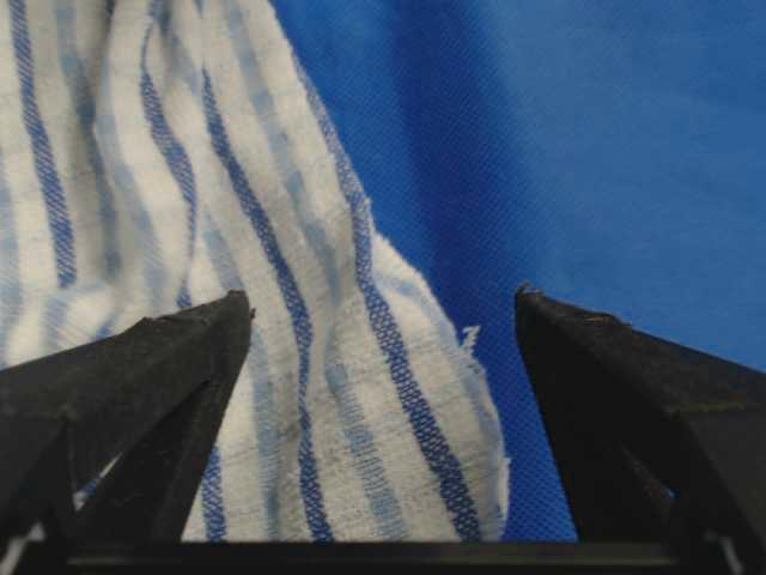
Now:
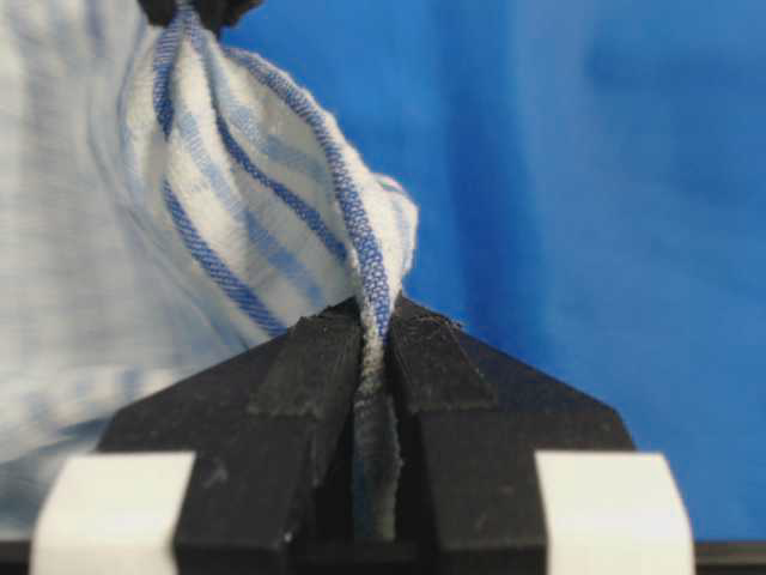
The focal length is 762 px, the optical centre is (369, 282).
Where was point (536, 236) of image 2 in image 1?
[515, 153]
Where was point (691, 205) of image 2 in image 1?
[717, 100]
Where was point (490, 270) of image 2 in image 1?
[456, 200]
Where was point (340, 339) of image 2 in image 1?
on the gripper
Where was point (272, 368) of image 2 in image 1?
on the gripper
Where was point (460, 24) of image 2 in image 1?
out of view
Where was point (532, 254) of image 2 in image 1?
[510, 176]
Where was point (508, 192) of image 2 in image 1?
[474, 97]
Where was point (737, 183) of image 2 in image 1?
out of view
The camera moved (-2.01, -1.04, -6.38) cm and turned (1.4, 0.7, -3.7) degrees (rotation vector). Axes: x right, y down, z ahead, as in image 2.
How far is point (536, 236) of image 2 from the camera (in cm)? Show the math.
Match in image 1: (515, 153)
Lens distortion: small
Corrected for the turn = (515, 153) rotated by (-1.4, -0.7, 3.7) degrees = (512, 182)
Parallax in y = 182 - 236 = -54 px
Pixels from centre = 182 - 282 = -100 px
Depth = (focal length * move down - pixels from centre * move ahead) / parallax = (762 * (-1.04) - (-100) * (-6.38)) / (-54) = (-792.48 - 638) / (-54) = -1430.48 / (-54) = 26.5 cm
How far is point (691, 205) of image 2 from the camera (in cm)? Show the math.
Match in image 1: (717, 100)
Lens distortion: small
Corrected for the turn = (717, 100) rotated by (-1.4, -0.7, 3.7) degrees = (714, 143)
Parallax in y = 143 - 205 = -62 px
Pixels from centre = 143 - 282 = -139 px
Depth = (focal length * move down - pixels from centre * move ahead) / parallax = (762 * (-1.04) - (-139) * (-6.38)) / (-62) = (-792.48 - 886.82) / (-62) = -1679.3 / (-62) = 27.1 cm
